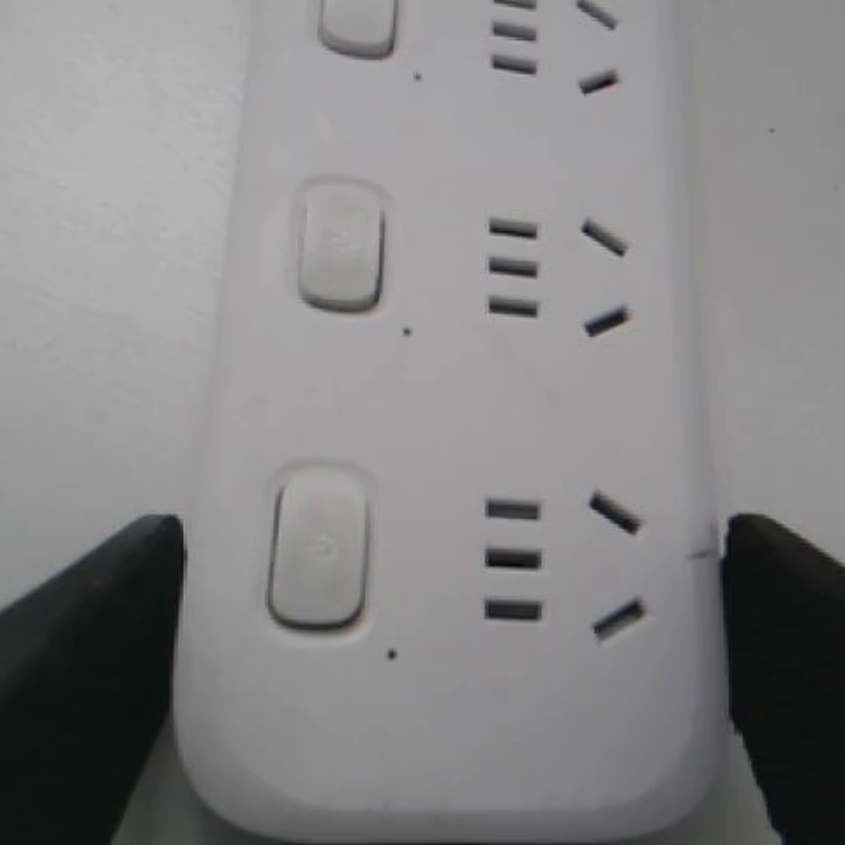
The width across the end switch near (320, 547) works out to 0.012 m.
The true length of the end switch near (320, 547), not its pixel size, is 0.020 m.
